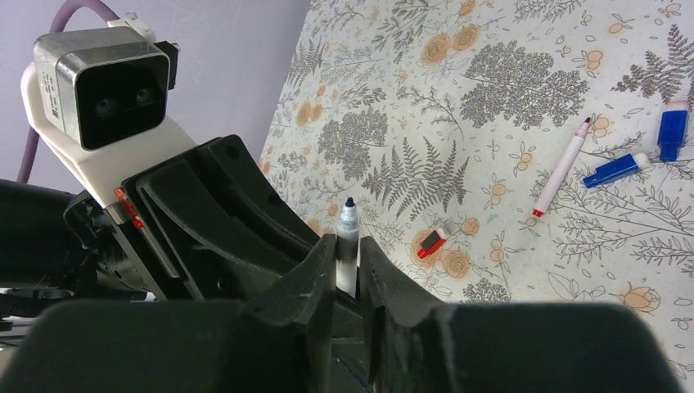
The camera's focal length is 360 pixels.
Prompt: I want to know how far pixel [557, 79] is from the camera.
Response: Roughly 0.308 meters

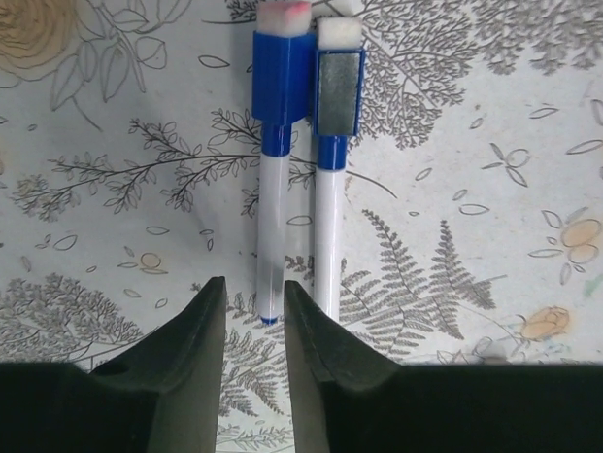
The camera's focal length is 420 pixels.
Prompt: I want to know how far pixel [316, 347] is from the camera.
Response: Roughly 0.086 meters

